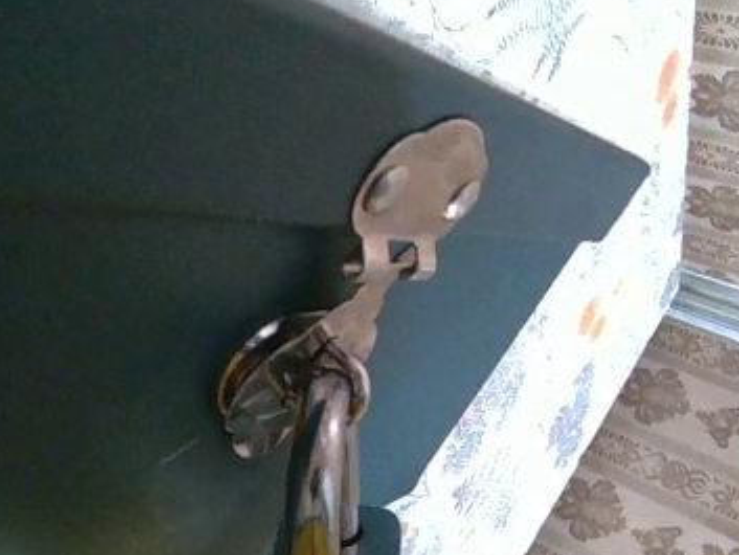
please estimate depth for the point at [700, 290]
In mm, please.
Somewhere near 891 millimeters.

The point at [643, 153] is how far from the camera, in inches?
24.0 inches or so.

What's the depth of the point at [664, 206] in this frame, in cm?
Roughly 70.5 centimeters.

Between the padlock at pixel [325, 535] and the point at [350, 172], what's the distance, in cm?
About 3.5 centimeters, straight-line.

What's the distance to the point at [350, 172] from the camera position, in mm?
About 80 millimeters.

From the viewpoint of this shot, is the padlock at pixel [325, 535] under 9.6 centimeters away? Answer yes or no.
yes

